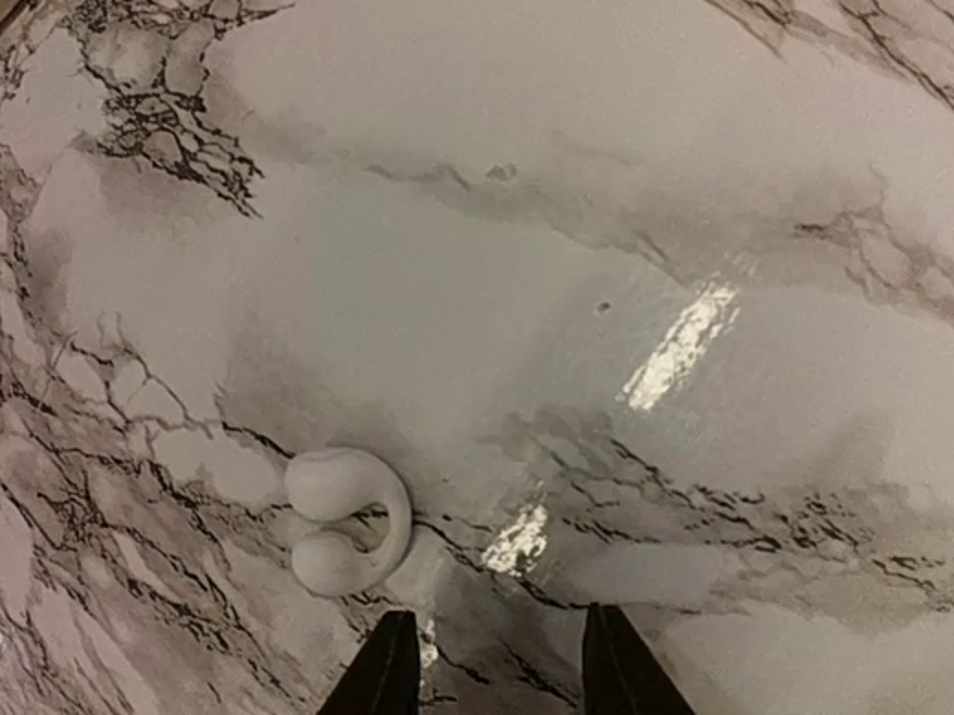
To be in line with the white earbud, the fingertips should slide 3 centimetres to the left.
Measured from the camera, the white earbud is 10 centimetres away.
